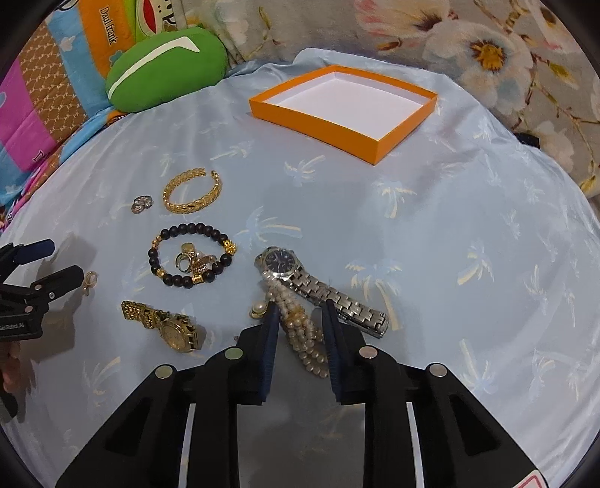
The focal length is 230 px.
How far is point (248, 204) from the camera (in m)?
0.185
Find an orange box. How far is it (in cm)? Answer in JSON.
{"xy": [361, 112], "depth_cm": 29.2}
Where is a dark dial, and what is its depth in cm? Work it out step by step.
Position in the image: (280, 261)
Endpoints: (265, 261), (294, 261)
Span in the image = 294 - 265 = 29 px
Actual span ≈ 1.9 cm
Depth = focal length * actual span / span in the image = 230 * 1.9 / 29 = 15.1 cm
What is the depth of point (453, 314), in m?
0.128
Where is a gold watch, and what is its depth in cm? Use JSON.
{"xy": [176, 329], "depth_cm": 10.9}
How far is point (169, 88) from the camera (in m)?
0.388
